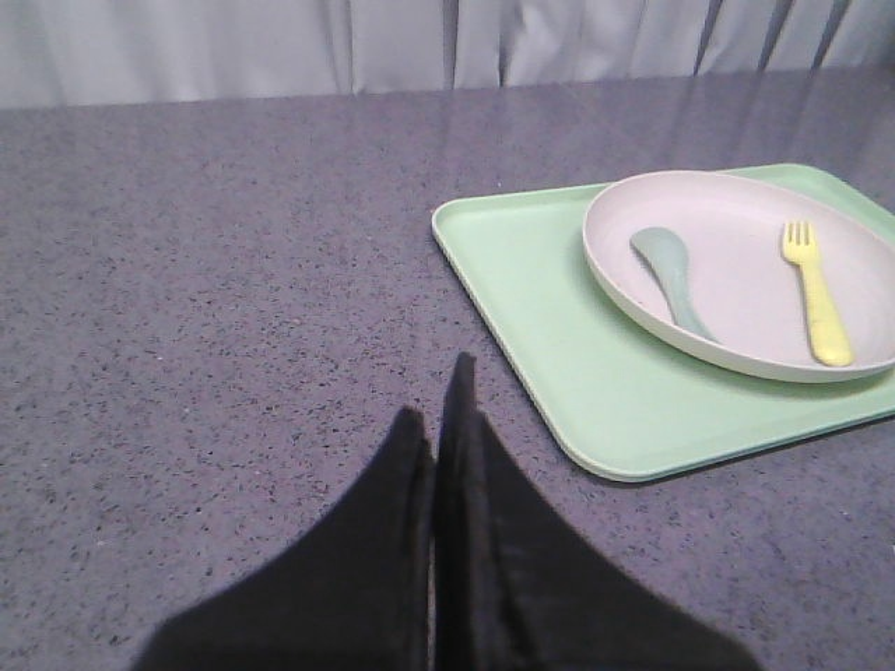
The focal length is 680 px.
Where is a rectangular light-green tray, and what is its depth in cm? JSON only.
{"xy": [635, 408], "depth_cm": 38.2}
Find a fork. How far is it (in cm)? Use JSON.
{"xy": [831, 348], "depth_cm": 42.0}
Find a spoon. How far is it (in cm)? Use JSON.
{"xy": [663, 250], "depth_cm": 47.9}
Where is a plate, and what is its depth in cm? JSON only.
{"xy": [729, 217], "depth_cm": 54.7}
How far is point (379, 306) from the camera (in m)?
0.439
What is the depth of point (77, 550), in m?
0.293
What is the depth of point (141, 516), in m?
0.308
